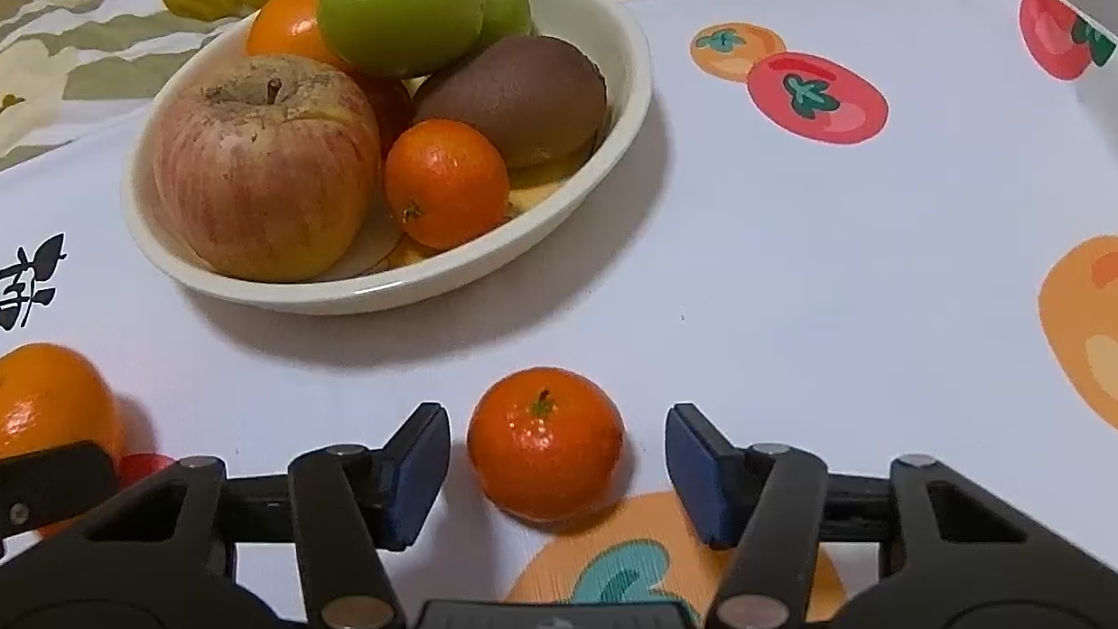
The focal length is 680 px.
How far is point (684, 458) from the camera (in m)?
0.125
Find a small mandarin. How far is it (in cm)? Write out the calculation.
Position in the image: (546, 443)
Opposite edges: (467, 448), (626, 448)
Size in the image = 626 − 467 = 159 px
Real size ≈ 3.7 cm
Depth = focal length × real size / size in the image = 680 × 3.7 / 159 = 15.8 cm
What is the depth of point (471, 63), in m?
0.215
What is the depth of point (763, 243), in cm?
21.2
